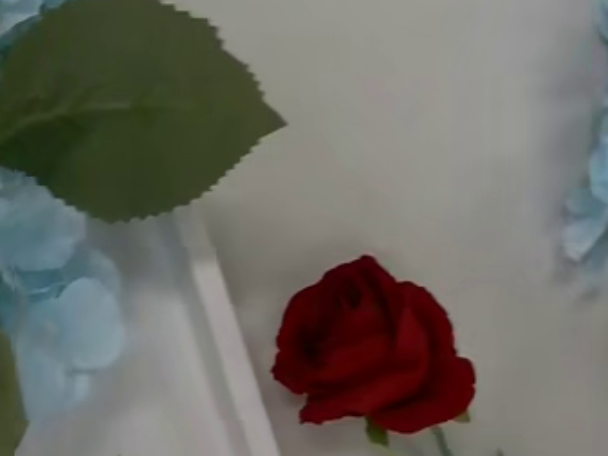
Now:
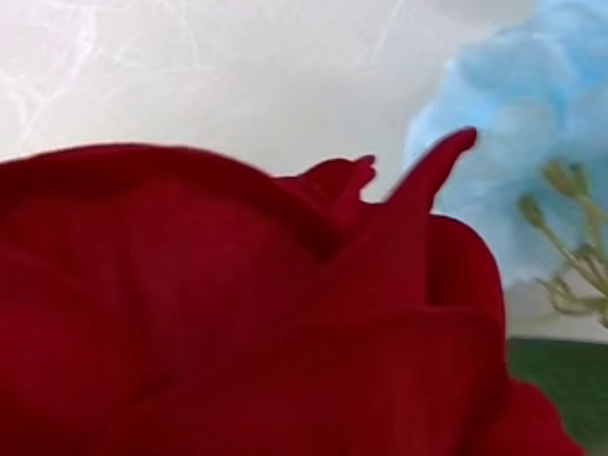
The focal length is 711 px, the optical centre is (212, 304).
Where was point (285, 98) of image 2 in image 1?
[497, 172]
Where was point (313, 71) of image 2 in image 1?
[504, 153]
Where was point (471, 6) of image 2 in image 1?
[563, 90]
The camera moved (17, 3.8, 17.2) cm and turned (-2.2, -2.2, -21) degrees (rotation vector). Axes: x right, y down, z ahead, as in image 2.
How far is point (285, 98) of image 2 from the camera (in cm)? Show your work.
Match in image 1: (497, 172)
Lens distortion: small
Without the rotation = (497, 172) rotated by (2.2, 2.2, 21) degrees = (564, 260)
Parallax in x = 564 - 285 = 279 px
Pixels from centre = 564 - 212 = 352 px
Depth = (focal length * move right - pixels from centre * move ahead) / parallax = (711 * 17 - 352 * 17.2) / 279 = (12087 - 6054.4) / 279 = 6032.6 / 279 = 21.6 cm
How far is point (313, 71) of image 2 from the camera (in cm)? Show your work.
Match in image 1: (504, 153)
Lens distortion: small
Without the rotation = (504, 153) rotated by (2.2, 2.2, 21) degrees = (579, 245)
Parallax in x = 579 - 313 = 266 px
Pixels from centre = 579 - 212 = 367 px
Depth = (focal length * move right - pixels from centre * move ahead) / parallax = (711 * 17 - 367 * 17.2) / 266 = (12087 - 6312.4) / 266 = 5774.6 / 266 = 21.7 cm
